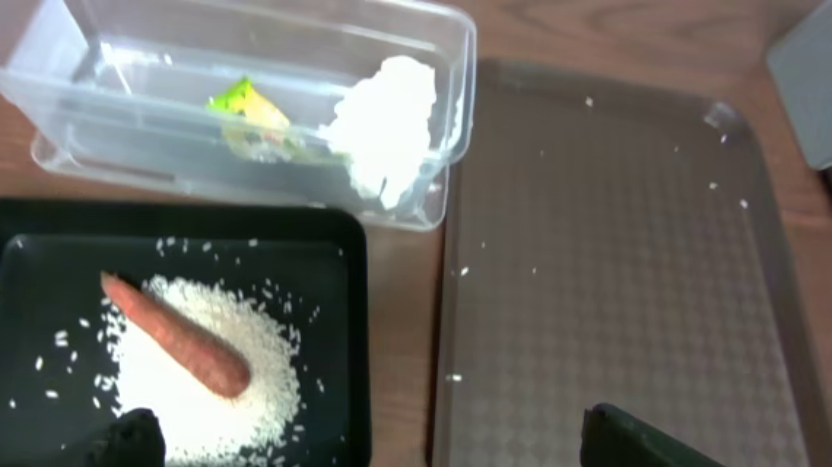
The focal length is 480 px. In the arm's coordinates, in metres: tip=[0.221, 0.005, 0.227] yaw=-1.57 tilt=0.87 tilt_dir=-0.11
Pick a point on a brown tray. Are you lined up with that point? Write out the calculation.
Brown tray: at (622, 299)
Spot straight below the gripper: (319, 457)
Gap right in the picture ~ 0.236 m
Gap up in the picture ~ 0.120 m
Picture right, in the arm's axes = (cos(yaw), sin(yaw)) = (cos(-1.57), sin(-1.57)) = (0.001, -1.000)
Picture up, in the arm's axes = (-sin(yaw), cos(yaw)) = (1.000, 0.001)
Move = gap right * picture right + gap up * picture up = 0.236 * (0.001, -1.000) + 0.120 * (1.000, 0.001) = (0.120, -0.236) m
New position = tip + move = (0.221, 0.005) + (0.120, -0.236) = (0.341, -0.231) m
Length of the move = sqrt(0.120**2 + (-0.236)**2) = 0.265 m
Lined up (within 0.02 m)? 0.265 >= 0.02, so no
